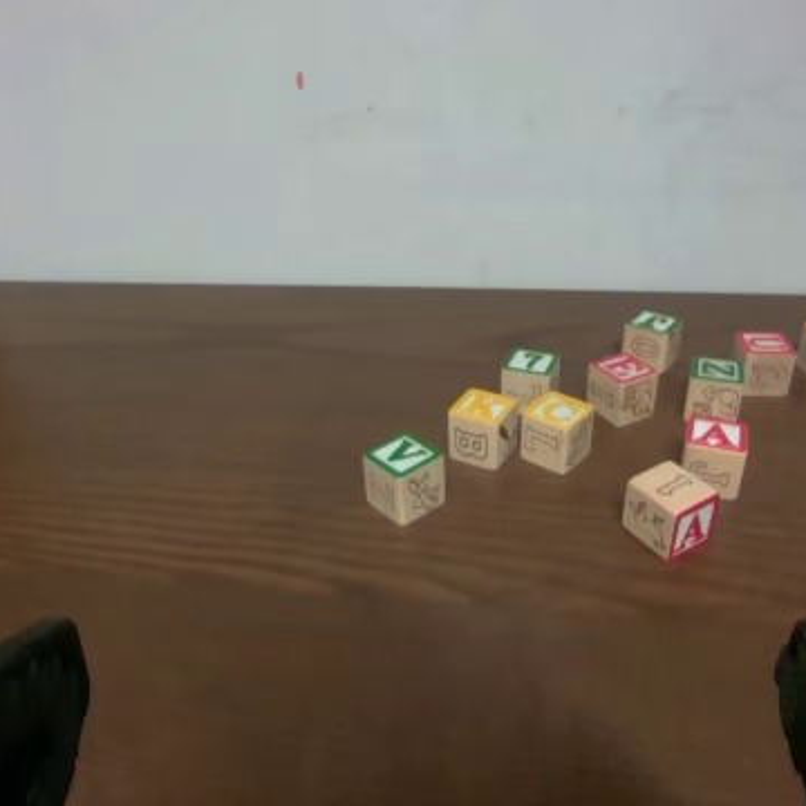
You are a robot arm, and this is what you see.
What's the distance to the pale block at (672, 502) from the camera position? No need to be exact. About 32 cm.
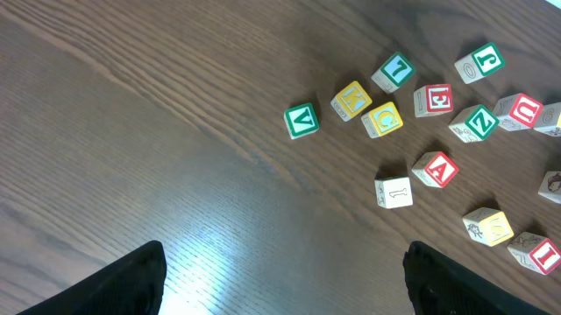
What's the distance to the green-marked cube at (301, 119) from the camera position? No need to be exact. About 30 cm.
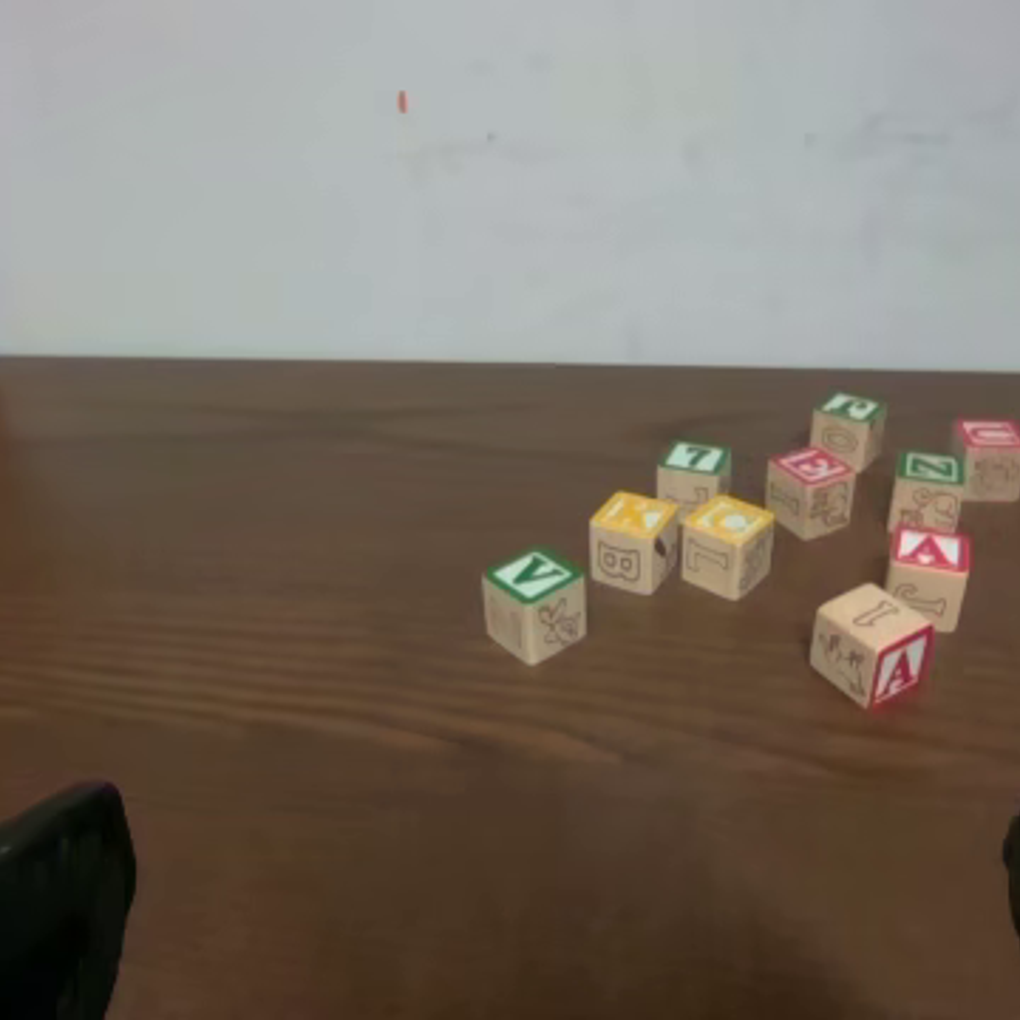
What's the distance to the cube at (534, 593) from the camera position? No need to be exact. About 35 cm.
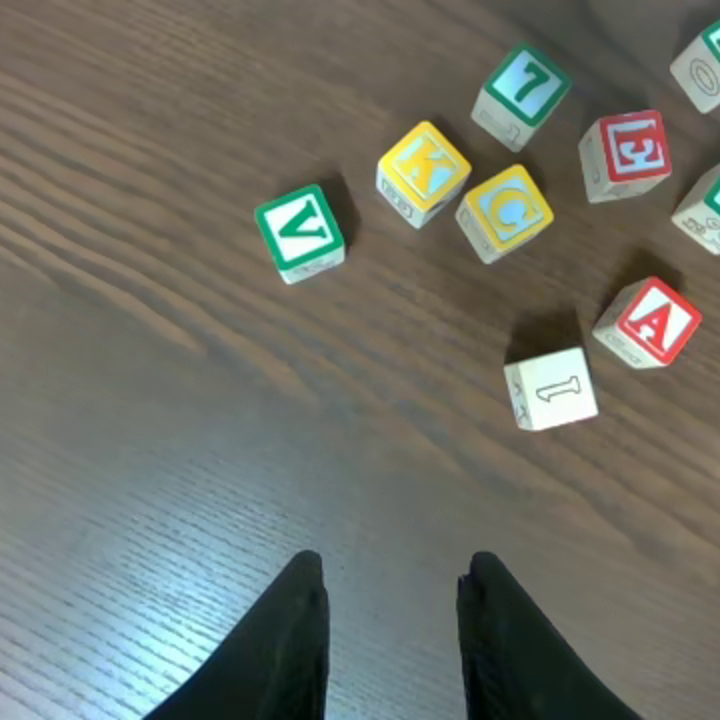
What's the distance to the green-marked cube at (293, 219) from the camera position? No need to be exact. About 27 cm.
